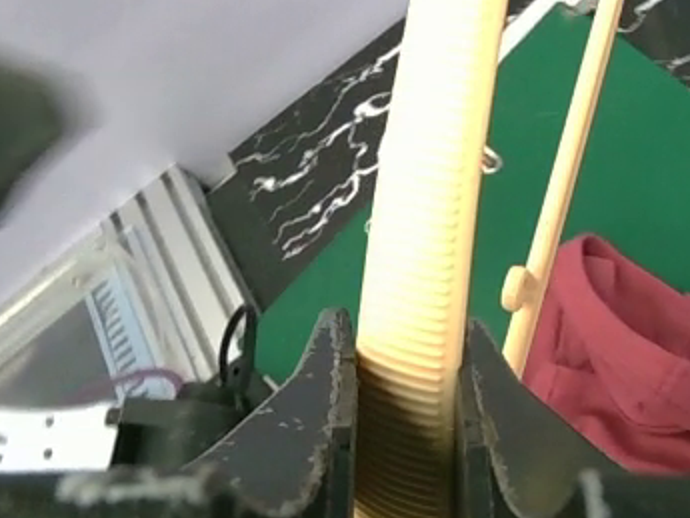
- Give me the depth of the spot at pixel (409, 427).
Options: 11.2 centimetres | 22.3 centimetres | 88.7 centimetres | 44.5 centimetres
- 11.2 centimetres
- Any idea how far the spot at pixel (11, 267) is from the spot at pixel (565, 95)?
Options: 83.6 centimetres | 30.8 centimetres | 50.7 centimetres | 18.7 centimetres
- 50.7 centimetres
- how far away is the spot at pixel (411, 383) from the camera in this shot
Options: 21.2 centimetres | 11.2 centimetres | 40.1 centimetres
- 11.2 centimetres
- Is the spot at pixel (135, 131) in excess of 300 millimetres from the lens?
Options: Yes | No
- Yes
